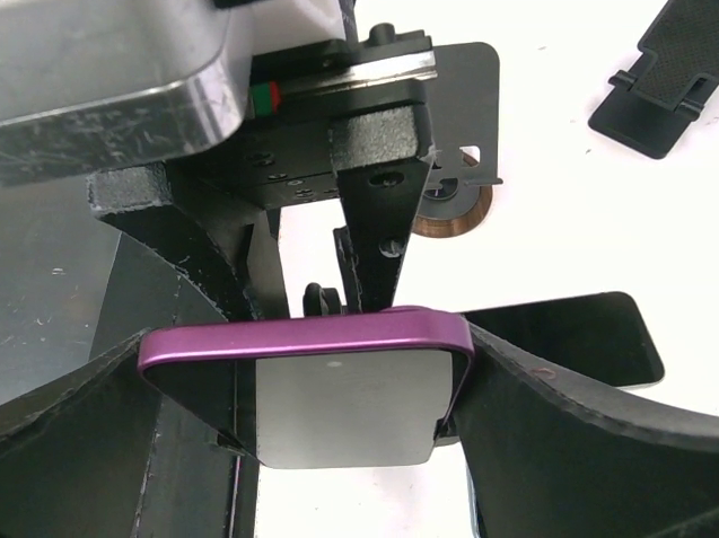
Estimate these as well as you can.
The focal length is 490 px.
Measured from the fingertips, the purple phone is 37 mm away.
